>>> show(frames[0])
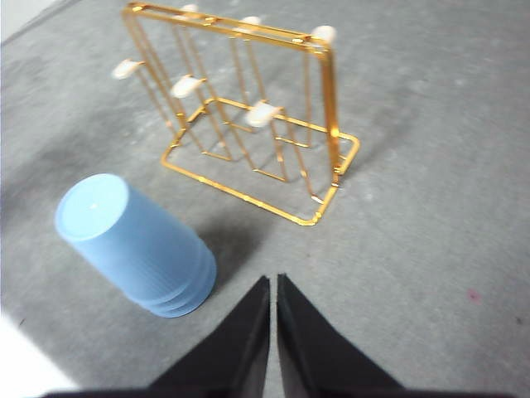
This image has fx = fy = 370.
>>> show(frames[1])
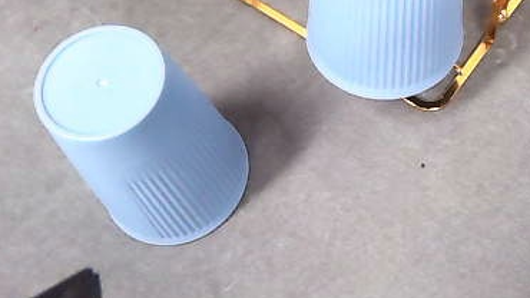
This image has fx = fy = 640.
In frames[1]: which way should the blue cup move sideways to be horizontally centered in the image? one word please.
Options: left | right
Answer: right
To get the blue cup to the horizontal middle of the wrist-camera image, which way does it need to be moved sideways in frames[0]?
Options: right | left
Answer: right
